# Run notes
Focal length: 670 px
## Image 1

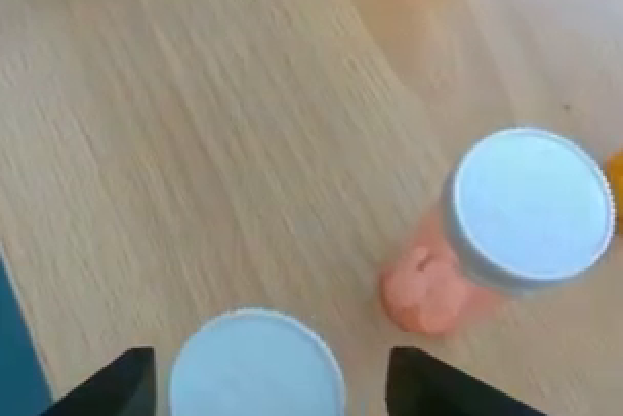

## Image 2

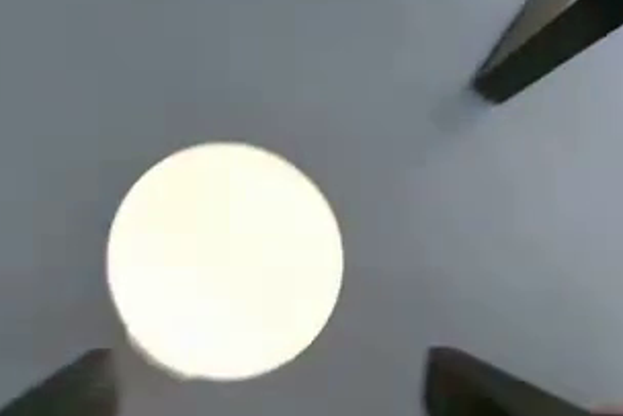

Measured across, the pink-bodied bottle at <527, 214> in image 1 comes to 2.3 centimeters.
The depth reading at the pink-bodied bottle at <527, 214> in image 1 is 10.5 centimeters.
